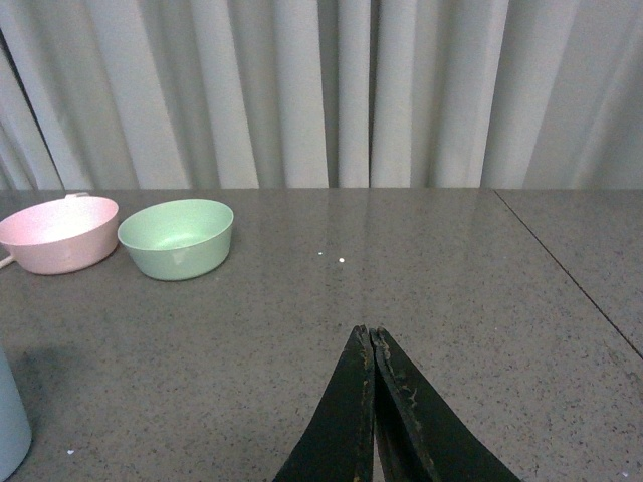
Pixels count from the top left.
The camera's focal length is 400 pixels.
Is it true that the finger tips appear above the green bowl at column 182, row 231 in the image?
no
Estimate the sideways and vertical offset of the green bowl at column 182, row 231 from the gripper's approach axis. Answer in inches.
left by 6.9 inches, then down by 6.1 inches
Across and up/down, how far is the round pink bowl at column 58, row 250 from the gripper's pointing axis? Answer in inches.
left by 10.7 inches, then down by 5.2 inches
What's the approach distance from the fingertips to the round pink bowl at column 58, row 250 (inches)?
10.4 inches
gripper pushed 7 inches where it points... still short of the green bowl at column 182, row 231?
yes
